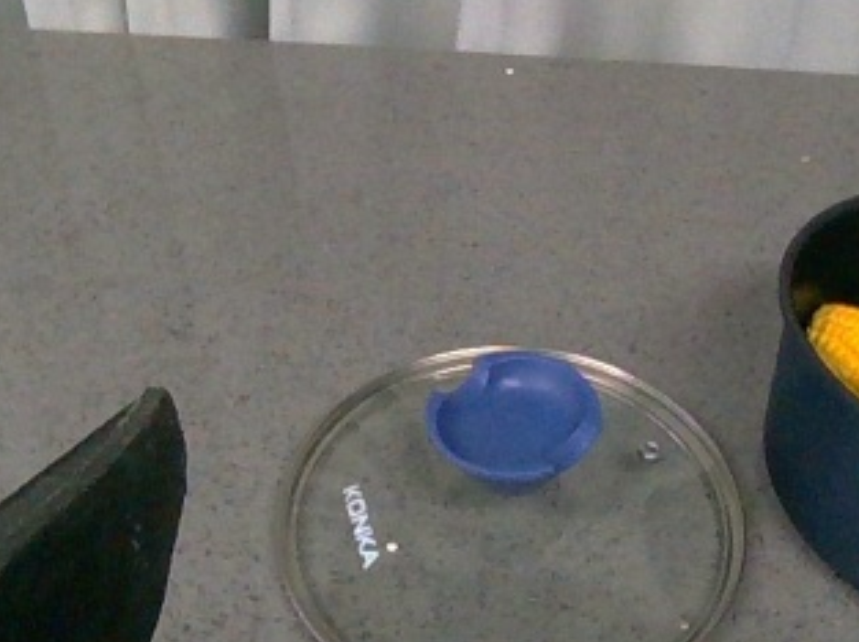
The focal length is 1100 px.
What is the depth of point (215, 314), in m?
0.51
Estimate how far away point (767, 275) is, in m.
0.54
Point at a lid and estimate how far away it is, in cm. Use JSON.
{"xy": [492, 585], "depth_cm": 37.6}
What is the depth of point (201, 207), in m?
0.59
